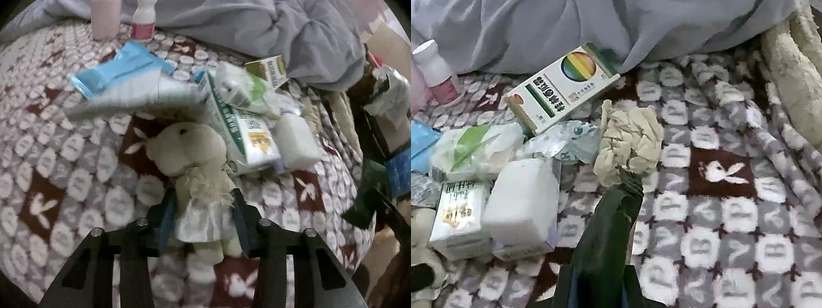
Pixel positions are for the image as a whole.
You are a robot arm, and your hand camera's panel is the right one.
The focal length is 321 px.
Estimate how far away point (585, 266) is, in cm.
10.9
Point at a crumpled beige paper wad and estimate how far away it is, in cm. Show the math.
Pixel: (629, 138)
Edge pixels: (599, 142), (661, 150)
Apparent size = √((661 - 599)² + (150 - 142)²) = 63 px
Actual size ≈ 4.8 cm
Depth = focal length · actual size / apparent size = 321 · 4.8 / 63 = 24.5 cm
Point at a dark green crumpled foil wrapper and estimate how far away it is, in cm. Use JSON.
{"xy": [604, 268], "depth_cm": 10.4}
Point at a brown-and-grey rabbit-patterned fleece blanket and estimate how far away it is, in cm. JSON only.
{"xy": [770, 268], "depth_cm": 16.9}
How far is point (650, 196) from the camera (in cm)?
23.5
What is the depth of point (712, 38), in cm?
27.9
